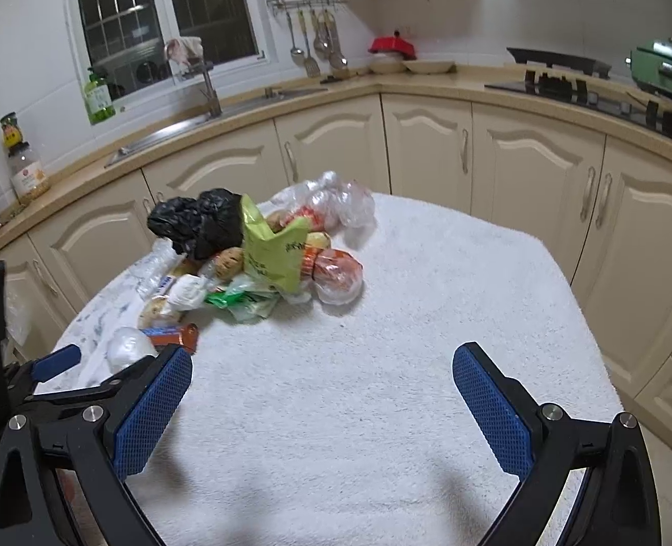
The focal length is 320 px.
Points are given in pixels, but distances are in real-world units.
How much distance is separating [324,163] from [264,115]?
27.3 cm

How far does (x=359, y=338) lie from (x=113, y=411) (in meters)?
0.191

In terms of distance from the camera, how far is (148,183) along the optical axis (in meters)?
0.753

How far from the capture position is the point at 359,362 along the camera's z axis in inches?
8.69

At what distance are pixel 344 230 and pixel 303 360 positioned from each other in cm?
17.7

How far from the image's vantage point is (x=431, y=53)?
49.53 inches

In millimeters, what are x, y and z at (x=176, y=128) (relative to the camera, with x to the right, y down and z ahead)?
(-608, -547, 1002)

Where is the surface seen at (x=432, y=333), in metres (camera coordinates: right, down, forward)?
(0.074, 0.046, 0.230)

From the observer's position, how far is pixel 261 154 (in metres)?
0.891

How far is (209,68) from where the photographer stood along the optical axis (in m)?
1.008

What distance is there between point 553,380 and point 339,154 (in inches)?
39.54

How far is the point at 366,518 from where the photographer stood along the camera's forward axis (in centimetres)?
13.3

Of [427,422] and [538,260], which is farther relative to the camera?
[538,260]

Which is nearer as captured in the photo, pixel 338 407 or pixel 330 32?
pixel 338 407

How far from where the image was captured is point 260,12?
109.4cm

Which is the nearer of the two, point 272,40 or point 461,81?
point 461,81

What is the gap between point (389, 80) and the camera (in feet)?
3.479

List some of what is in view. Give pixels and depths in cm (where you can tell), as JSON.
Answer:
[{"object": "green cooker", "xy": [670, 71]}, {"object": "hob", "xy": [562, 82], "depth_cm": 59.2}, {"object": "black bag", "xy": [199, 224], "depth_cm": 28.2}, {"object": "tap", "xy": [208, 97], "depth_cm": 106.5}]
